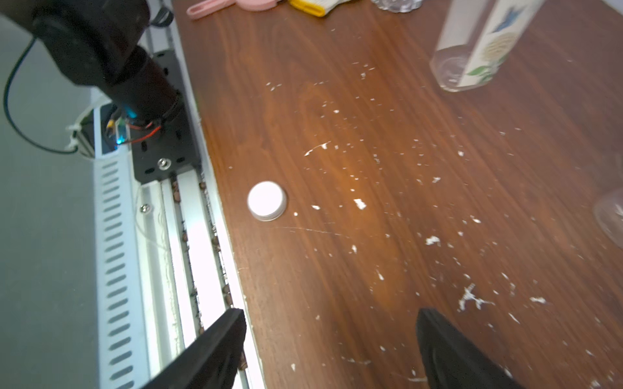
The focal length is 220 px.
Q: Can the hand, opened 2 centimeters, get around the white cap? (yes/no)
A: No.
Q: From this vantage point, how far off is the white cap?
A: Approximately 24.0 centimeters.
